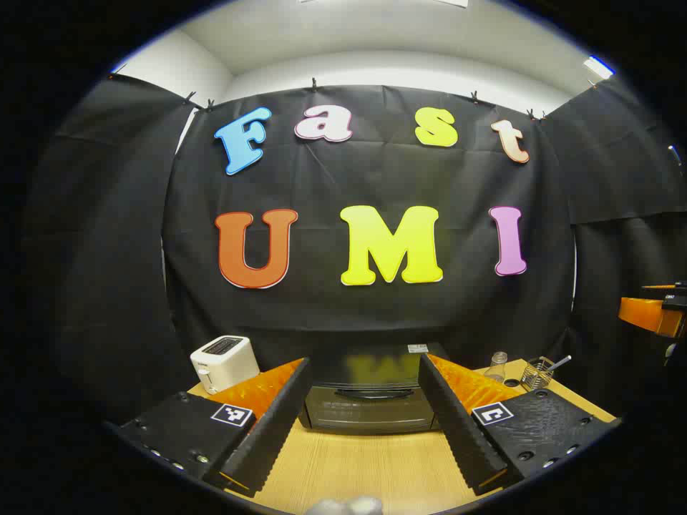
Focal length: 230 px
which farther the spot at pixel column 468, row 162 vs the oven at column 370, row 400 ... the spot at pixel column 468, row 162
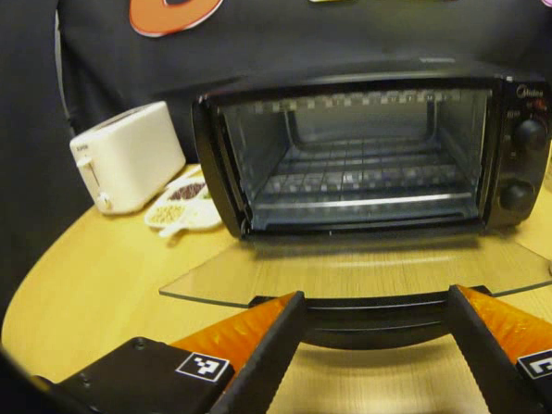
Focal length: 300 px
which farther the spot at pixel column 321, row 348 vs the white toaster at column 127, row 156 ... the white toaster at column 127, row 156
